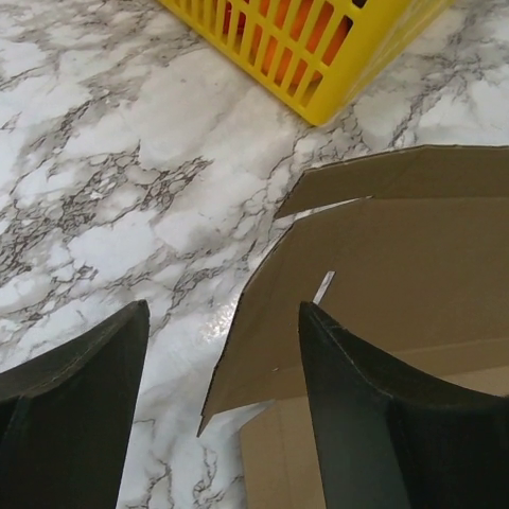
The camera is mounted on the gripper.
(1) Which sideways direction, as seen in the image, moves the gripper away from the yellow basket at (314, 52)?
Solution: left
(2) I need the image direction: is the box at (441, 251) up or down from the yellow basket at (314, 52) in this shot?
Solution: down
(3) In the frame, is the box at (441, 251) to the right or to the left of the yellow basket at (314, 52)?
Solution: right
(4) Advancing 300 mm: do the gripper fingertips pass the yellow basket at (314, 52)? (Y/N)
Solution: Y
